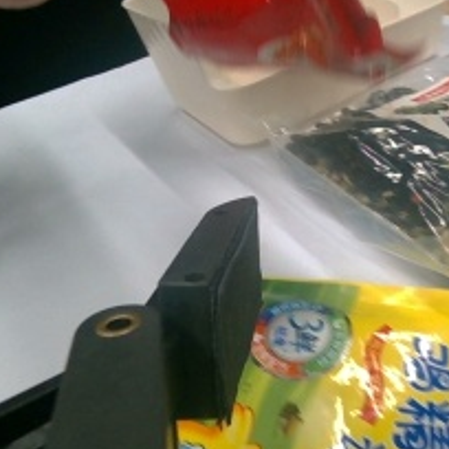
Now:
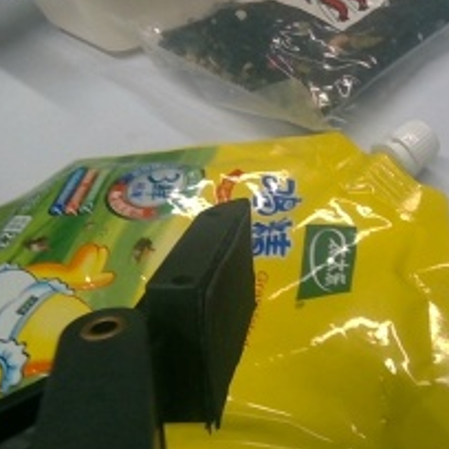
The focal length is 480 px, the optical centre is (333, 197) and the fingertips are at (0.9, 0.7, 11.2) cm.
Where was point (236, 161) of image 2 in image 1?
[380, 311]
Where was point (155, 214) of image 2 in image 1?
[301, 372]
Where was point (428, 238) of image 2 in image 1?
out of view
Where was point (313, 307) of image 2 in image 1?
out of view
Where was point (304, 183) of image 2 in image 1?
out of view
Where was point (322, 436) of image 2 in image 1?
out of view
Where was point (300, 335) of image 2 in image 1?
out of view
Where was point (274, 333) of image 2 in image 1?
out of view
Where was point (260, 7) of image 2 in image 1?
[400, 127]
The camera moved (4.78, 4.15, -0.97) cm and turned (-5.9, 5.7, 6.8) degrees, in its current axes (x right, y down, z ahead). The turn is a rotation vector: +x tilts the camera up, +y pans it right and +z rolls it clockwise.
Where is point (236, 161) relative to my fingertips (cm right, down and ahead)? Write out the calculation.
Same point in image 1: (380, 311)
Lens distortion: small
With the camera's turn undone = (380, 311) rotated by (5.9, -5.7, -6.8) degrees = (342, 256)
Parallax in x = 342 - 236 = 106 px
Pixels from centre = 342 - 333 = 9 px
Depth = (focal length * move right - pixels from centre * move ahead) / parallax = (480 * 4.78 - 9 * (-0.97)) / 106 = (2294.4 - (-8.73)) / 106 = 2303.13 / 106 = 21.7 cm
Right of the camera = (x - centre x) * depth / focal length = (236 - 333) * 21.7 / 480 = -4.4 cm
Down from the camera = (y - centre y) * depth / focal length = (161 - 197) * 21.7 / 480 = -1.6 cm
Offset = (right, down, depth) - fingertips = (-4.4, -1.6, 21.7) - (0.9, 0.7, 11.2) = (-5.3, -2.3, 10.5) cm
Between the fingers? no
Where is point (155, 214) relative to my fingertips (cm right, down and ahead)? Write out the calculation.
Same point in image 1: (301, 372)
Lens distortion: small
With the camera's turn undone = (301, 372) rotated by (5.9, -5.7, -6.8) degrees = (272, 325)
Parallax in x = 272 - 155 = 117 px
Pixels from centre = 272 - 333 = -61 px
Depth = (focal length * move right - pixels from centre * move ahead) / parallax = (480 * 4.78 - (-61) * (-0.97)) / 117 = (2294.4 - 59.17) / 117 = 2235.23 / 117 = 19.1 cm
Right of the camera = (x - centre x) * depth / focal length = (155 - 333) * 19.1 / 480 = -7.1 cm
Down from the camera = (y - centre y) * depth / focal length = (214 - 197) * 19.1 / 480 = 0.7 cm
Offset = (right, down, depth) - fingertips = (-7.1, 0.7, 19.1) - (0.9, 0.7, 11.2) = (-8.0, 0.0, 7.9) cm
Between the fingers? no
